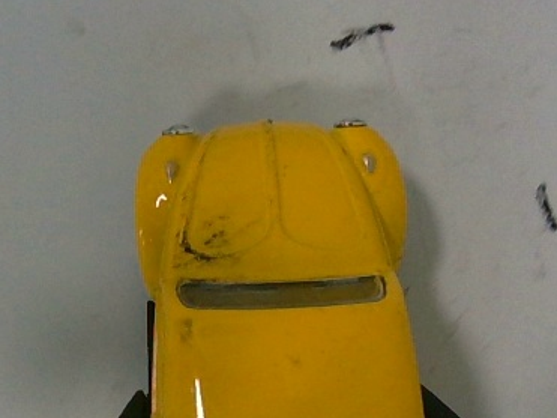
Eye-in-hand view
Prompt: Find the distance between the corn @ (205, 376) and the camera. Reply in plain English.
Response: This photo doesn't show any corn.

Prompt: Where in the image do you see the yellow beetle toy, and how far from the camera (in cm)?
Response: (287, 399), 7.8 cm

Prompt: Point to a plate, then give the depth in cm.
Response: I can't see the plate here.

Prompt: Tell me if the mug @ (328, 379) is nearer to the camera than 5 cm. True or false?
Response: No mug in view, so I can't say.

